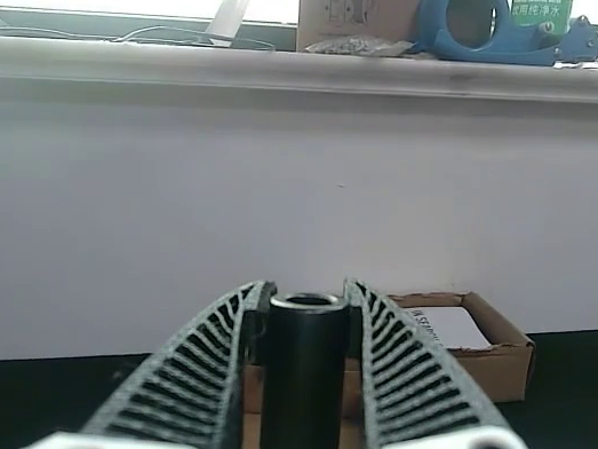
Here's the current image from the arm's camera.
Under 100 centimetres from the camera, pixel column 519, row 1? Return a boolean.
True
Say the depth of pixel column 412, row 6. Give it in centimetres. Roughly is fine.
46
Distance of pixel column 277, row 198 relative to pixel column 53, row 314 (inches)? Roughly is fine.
9
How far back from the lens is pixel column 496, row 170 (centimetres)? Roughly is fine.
47
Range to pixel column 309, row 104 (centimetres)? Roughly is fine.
43
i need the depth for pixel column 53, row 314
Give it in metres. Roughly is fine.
0.48
